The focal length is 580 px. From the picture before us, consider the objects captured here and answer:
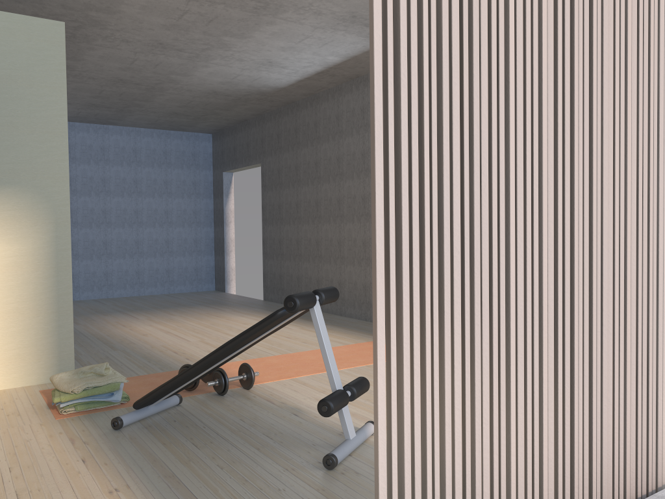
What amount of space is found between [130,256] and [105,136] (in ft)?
6.42

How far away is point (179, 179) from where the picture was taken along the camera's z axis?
985 cm

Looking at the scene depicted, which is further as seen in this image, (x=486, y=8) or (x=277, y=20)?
(x=277, y=20)

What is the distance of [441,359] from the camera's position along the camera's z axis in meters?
1.24

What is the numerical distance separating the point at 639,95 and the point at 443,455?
1143mm

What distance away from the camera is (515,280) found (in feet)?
4.46

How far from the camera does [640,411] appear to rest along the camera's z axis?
165cm

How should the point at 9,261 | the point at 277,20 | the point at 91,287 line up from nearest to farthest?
the point at 9,261 < the point at 277,20 < the point at 91,287

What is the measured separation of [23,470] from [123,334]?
3433 mm

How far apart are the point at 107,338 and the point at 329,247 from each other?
2.78 meters

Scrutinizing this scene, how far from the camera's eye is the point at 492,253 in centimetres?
130

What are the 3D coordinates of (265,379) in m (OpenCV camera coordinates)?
(-0.47, 0.91, 4.01)

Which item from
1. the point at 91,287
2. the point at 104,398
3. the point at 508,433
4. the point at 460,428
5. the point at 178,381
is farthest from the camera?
the point at 91,287

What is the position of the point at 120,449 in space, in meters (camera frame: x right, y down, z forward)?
(-1.01, 0.96, 2.75)

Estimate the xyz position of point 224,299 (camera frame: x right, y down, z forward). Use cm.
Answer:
(-165, 77, 881)

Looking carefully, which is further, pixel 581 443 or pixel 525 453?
pixel 581 443

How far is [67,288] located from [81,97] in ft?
13.5

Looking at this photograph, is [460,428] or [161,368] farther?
[161,368]

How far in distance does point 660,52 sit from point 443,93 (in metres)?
0.90

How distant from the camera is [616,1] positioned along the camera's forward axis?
155 cm

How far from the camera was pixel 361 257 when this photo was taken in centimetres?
658

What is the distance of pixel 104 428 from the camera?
3.06 metres

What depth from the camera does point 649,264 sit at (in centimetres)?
167
